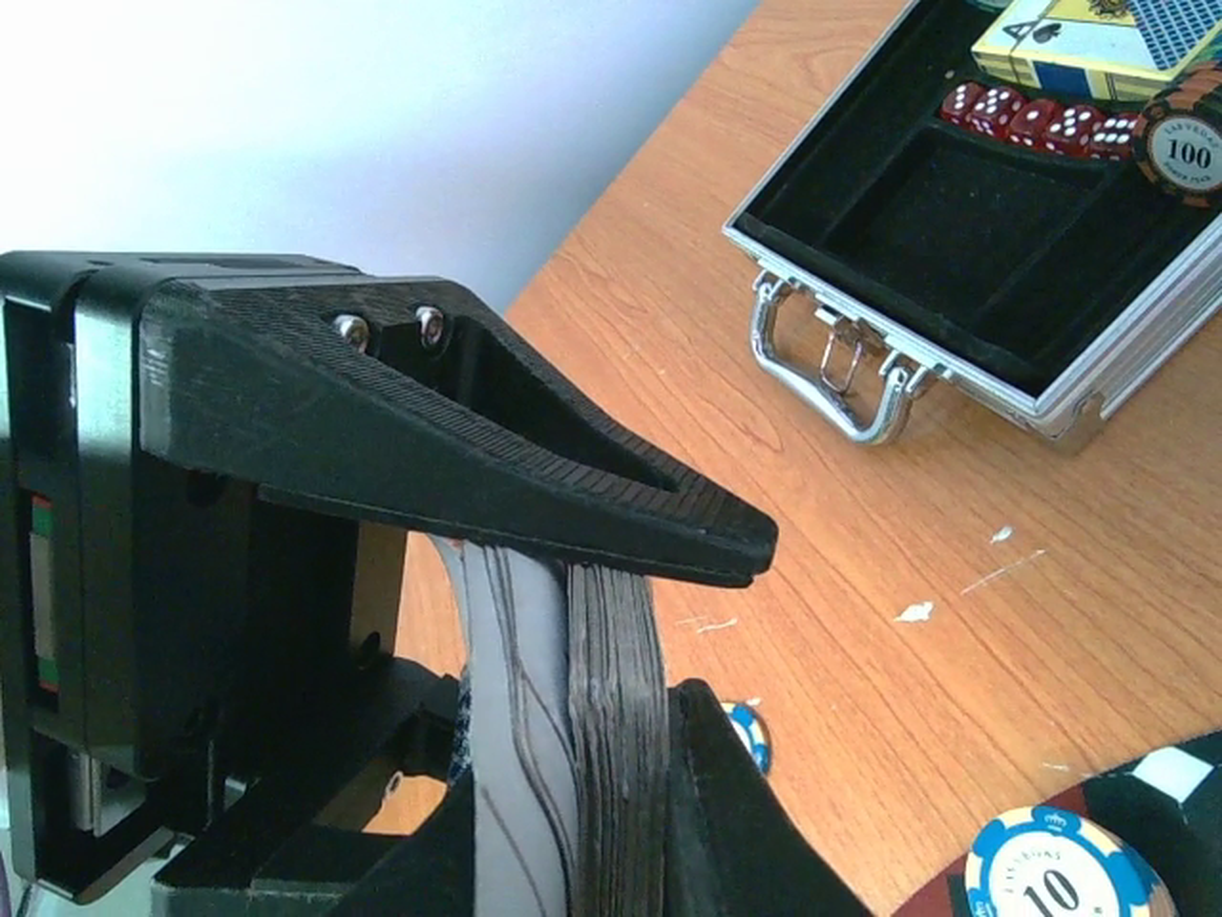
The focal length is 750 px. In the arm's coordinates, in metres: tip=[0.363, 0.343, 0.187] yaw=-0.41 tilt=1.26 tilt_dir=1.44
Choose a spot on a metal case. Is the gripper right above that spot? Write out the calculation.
Metal case: pixel (1177, 304)
Spot straight below the gripper: (621, 709)
Error right in the image ~ 0.091 m
Error up in the image ~ 0.139 m
Image right, in the arm's axes = (cos(yaw), sin(yaw)) = (cos(-0.41), sin(-0.41)) = (0.917, -0.399)
Image up, in the arm's axes = (-sin(yaw), cos(yaw)) = (0.399, 0.917)
Move = error right * image right + error up * image up = 0.091 * (0.917, -0.399) + 0.139 * (0.399, 0.917) = (0.139, 0.091) m
Goal = tip + move = (0.363, 0.343) + (0.139, 0.091) = (0.502, 0.434) m
Length of the move = sqrt(0.139**2 + 0.091**2) = 0.166 m
Lined up (within 0.02 m)? 0.166 >= 0.02, so no
